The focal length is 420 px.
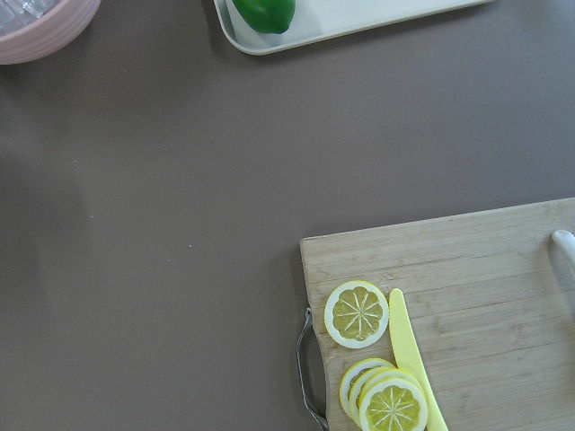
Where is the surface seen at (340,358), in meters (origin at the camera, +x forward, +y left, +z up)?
(0.369, -0.047, -0.124)

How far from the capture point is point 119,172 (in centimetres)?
37.9

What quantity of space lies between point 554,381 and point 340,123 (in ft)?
1.031

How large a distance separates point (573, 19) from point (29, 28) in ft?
1.671

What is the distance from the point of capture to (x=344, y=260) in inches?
14.91

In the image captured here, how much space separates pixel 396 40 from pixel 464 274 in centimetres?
23.8

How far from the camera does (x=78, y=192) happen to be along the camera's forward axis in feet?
1.226

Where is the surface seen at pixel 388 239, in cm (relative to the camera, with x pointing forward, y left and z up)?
(38.5, -9.3, -2.0)

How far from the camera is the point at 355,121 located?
0.405 m

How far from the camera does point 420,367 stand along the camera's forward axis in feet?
1.204

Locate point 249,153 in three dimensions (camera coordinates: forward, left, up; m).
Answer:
(0.392, 0.036, 0.060)

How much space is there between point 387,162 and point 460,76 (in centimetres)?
11.9

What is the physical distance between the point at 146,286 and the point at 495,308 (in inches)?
12.58

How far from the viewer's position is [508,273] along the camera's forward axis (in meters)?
0.393

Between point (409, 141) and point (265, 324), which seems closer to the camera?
point (265, 324)

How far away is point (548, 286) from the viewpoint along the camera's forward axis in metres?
0.396

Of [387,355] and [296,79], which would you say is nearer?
[387,355]

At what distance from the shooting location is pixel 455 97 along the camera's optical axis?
1.370 ft

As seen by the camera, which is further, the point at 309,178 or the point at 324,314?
the point at 309,178

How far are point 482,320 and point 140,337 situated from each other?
0.310m

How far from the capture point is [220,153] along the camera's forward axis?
1.278 ft
